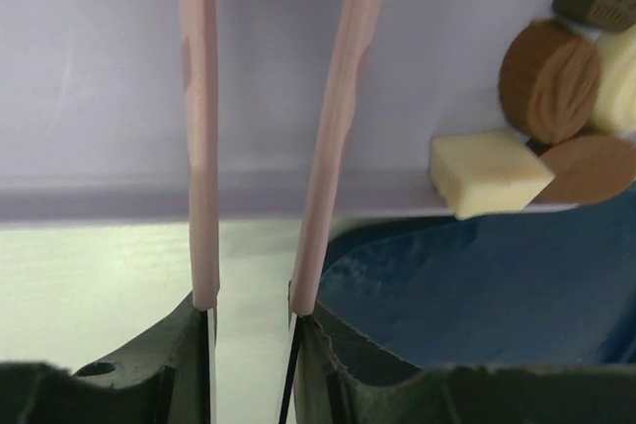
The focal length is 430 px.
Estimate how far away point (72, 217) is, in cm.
13.7
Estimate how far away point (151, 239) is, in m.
0.156
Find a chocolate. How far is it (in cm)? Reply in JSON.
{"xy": [550, 69], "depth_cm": 11.8}
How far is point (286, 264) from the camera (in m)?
0.172
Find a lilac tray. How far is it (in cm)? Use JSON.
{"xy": [13, 98], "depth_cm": 11.8}
